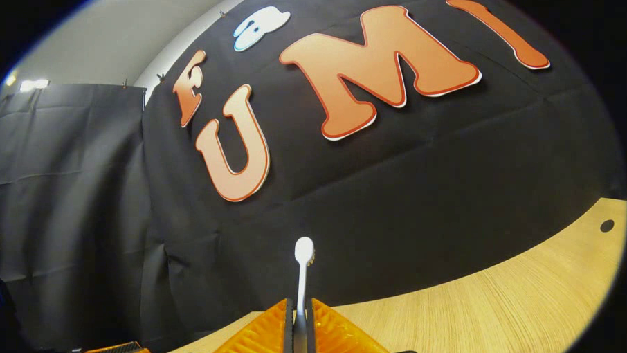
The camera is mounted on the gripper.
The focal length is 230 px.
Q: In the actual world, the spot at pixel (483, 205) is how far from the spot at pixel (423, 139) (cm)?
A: 17.1
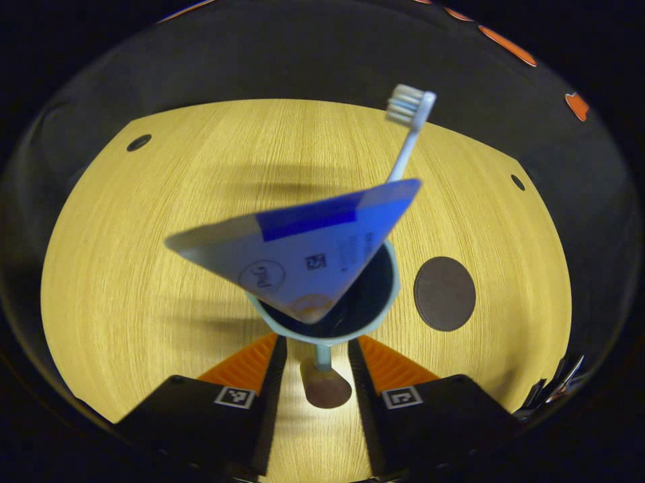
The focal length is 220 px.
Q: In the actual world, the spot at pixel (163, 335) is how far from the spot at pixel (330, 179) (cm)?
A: 26.7
